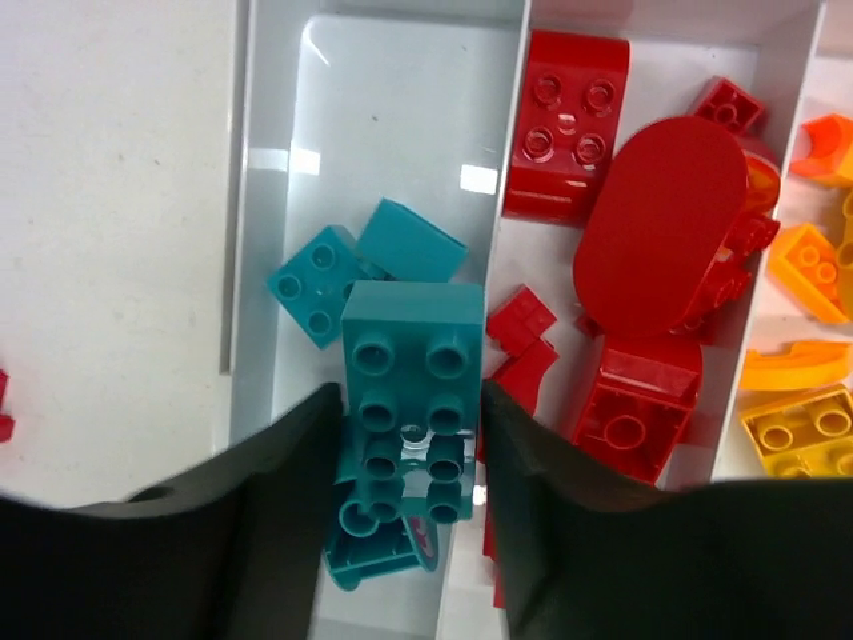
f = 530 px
(1) Panning which way, right or left, would be a mistake if you want the yellow lego seen at x=801, y=434 centred in the shot?
Solution: Left
(2) Measuring distance in pixels from the image's bottom edge, which of the yellow lego seen at x=801, y=434 or the teal lego seen at x=312, y=286 is closer?
Solution: The yellow lego
(3) If I rotate the picture 90 degrees clockwise, is the gripper below or above the yellow lego seen at x=801, y=434?
Solution: Above
